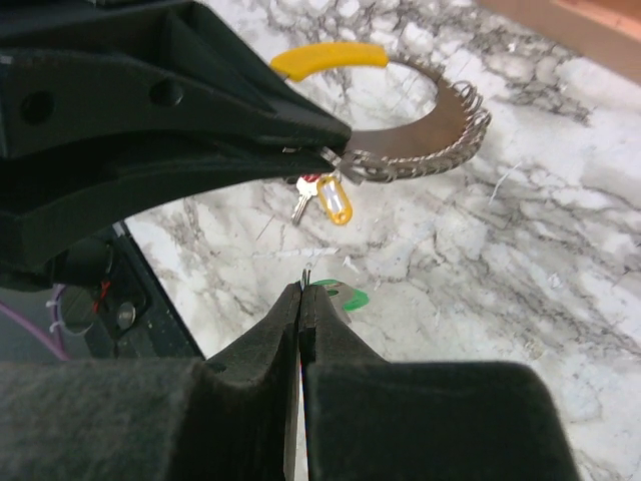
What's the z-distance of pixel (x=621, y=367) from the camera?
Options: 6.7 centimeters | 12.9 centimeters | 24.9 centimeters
24.9 centimeters

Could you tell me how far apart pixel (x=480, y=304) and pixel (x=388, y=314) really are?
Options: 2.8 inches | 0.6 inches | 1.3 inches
2.8 inches

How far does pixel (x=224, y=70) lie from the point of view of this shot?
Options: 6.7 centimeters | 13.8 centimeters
13.8 centimeters

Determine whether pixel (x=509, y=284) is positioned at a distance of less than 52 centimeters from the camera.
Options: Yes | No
Yes

